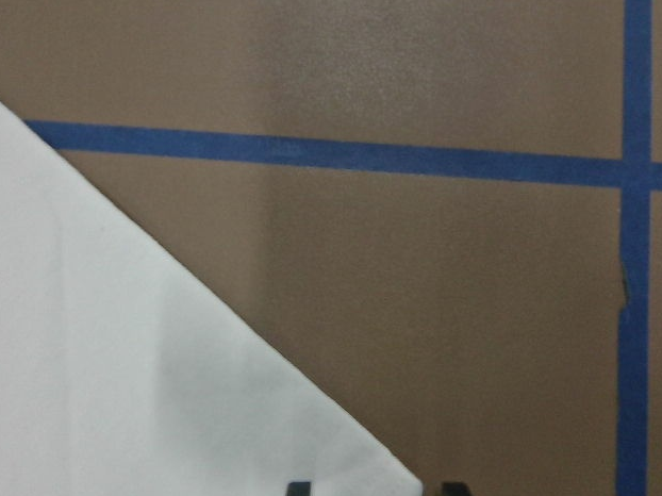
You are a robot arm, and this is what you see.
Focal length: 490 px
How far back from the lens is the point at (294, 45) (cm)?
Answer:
The depth is 17.3cm.
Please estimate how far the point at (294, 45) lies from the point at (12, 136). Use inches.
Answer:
It's about 4.1in.
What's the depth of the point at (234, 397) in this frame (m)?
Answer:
Maybe 0.160m.
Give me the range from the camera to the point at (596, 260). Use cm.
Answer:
16.2cm, roughly.
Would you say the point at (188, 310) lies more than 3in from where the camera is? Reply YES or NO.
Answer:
YES
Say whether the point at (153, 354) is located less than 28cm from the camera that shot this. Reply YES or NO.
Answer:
YES
